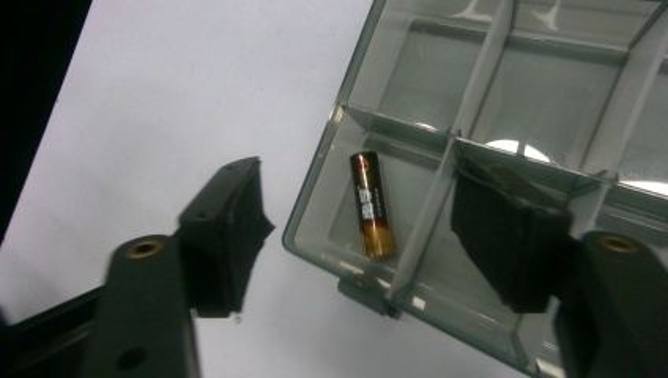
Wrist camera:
The camera's distance to the organiser box seen at (503, 118) comes out to 156 mm.
Point (345, 361) sits 169 mm from the camera.
The nearer to the camera, of point (178, 112) and point (227, 222), is point (227, 222).
Of point (659, 265) and point (497, 134), the one with the larger depth is point (497, 134).
